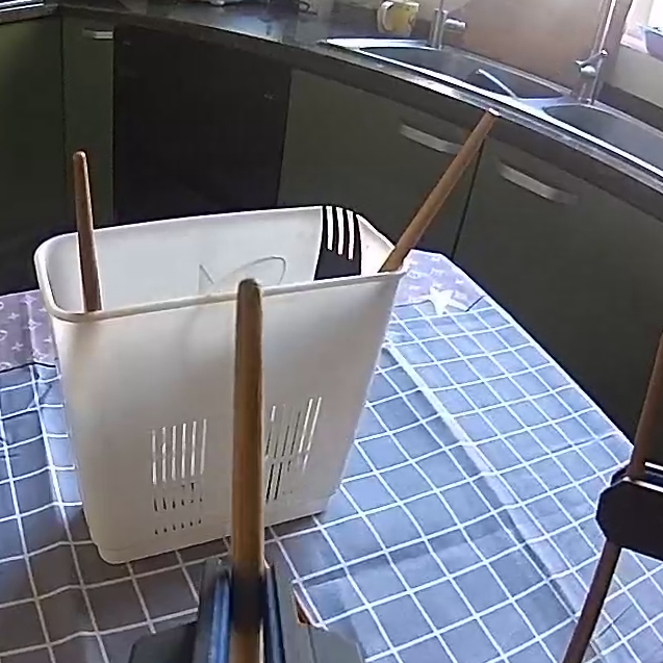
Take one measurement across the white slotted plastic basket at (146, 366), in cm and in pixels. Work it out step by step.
Real size: about 13.4 cm
Opposite edges: (64, 404), (382, 341)
Size in the image = sqrt((382 - 64)^2 + (404 - 341)^2) = 324 px
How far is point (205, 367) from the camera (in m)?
0.243
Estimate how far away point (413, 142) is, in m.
0.923
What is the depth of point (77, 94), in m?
1.584
